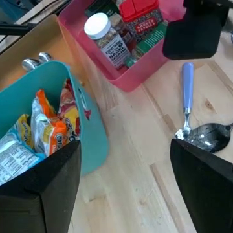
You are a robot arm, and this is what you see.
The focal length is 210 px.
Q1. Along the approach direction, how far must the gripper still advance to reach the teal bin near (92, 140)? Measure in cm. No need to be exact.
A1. 20 centimeters

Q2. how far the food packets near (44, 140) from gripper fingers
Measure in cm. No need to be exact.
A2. 26 centimeters

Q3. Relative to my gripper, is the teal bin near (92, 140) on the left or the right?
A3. left

